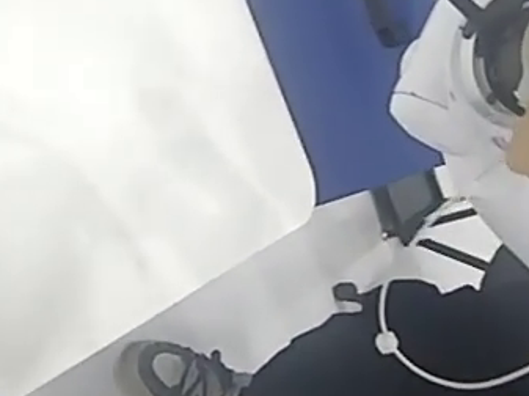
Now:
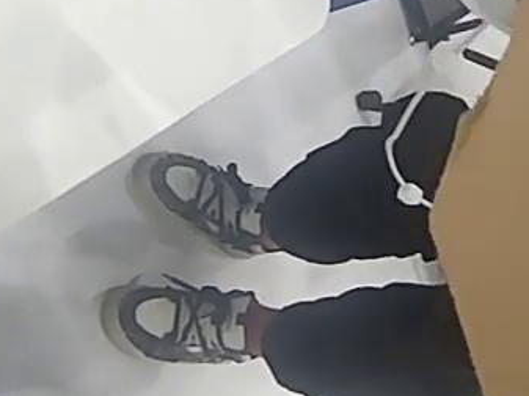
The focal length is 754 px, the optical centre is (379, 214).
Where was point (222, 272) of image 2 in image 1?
out of view
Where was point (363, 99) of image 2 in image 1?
[339, 291]
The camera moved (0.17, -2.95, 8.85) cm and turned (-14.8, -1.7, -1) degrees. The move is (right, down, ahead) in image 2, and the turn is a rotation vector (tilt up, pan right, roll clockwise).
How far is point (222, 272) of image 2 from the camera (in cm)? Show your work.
In image 1: out of view, so can't triangulate
Depth by eye: about 144.2 cm
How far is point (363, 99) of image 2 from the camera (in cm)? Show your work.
In image 1: (339, 291)
Lens distortion: small
Without the rotation = (339, 291) rotated by (14.8, 1.7, 1) degrees = (362, 94)
Parallax in y = 94 - 99 = -5 px, too small to triangulate
Depth by eye: about 188.9 cm
